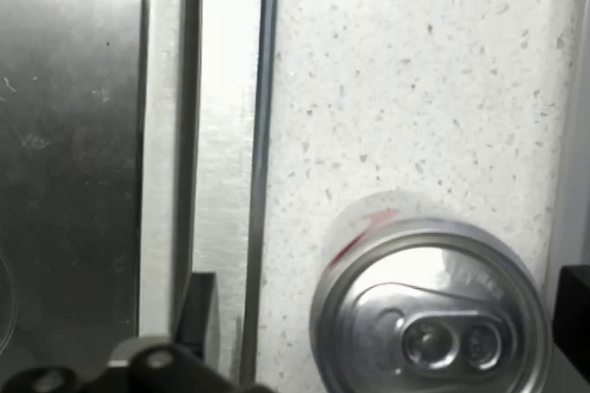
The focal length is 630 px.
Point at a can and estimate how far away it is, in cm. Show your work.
Position in the image: (433, 340)
Opposite edges: (311, 309), (545, 309)
Size in pixels = 545 - 311 = 234 px
Actual size ~ 5.5 cm
Distance from the camera = focal length * actual size / size in pixels = 630 * 5.5 / 234 = 14.8 cm
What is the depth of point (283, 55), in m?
0.243
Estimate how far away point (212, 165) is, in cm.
24.7
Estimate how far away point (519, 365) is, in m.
0.149
